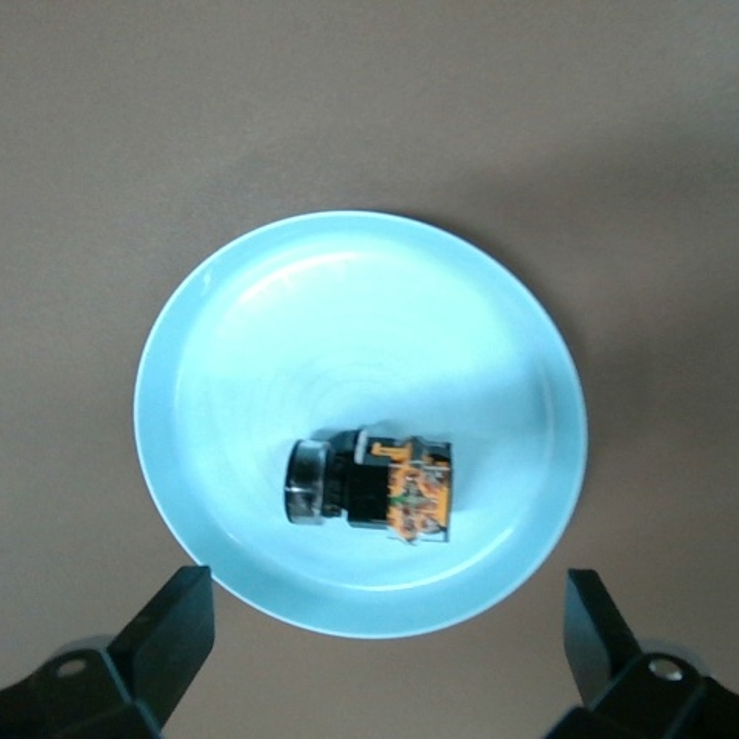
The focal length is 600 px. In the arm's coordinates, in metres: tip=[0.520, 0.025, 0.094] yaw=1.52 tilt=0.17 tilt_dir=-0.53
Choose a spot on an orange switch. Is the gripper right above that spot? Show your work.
Orange switch: pixel (376, 485)
Where the gripper would land: (414, 491)
Offset right in the picture ≈ -0.015 m
Offset up in the picture ≈ 0.003 m
Picture right, in the arm's axes = (cos(yaw), sin(yaw)) = (cos(1.52), sin(1.52)) = (0.051, 0.999)
Picture up, in the arm's axes = (-sin(yaw), cos(yaw)) = (-0.999, 0.051)
Move = offset right · picture right + offset up · picture up = -0.015 · (0.051, 0.999) + 0.003 · (-0.999, 0.051) = (-0.004, -0.015) m
New position = tip + move = (0.520, 0.025) + (-0.004, -0.015) = (0.516, 0.010) m
Length of the move = √((-0.004)² + (-0.015)²) = 0.016 m
Lined up (within 0.02 m)? 0.016 < 0.02, so yes
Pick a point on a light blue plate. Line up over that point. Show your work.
Light blue plate: pixel (359, 307)
Where the gripper would land: (414, 491)
Offset right in the picture ≈ -0.023 m
Offset up in the picture ≈ 0.070 m
Picture right, in the arm's axes = (cos(yaw), sin(yaw)) = (cos(1.52), sin(1.52)) = (0.051, 0.999)
Picture up, in the arm's axes = (-sin(yaw), cos(yaw)) = (-0.999, 0.051)
Move = offset right · picture right + offset up · picture up = -0.023 · (0.051, 0.999) + 0.070 · (-0.999, 0.051) = (-0.071, -0.019) m
New position = tip + move = (0.520, 0.025) + (-0.071, -0.019) = (0.449, 0.006) m
Length of the move = √((-0.071)² + (-0.019)²) = 0.073 m
Lined up already (within 0.02 m)? 0.073 ≥ 0.02, so no
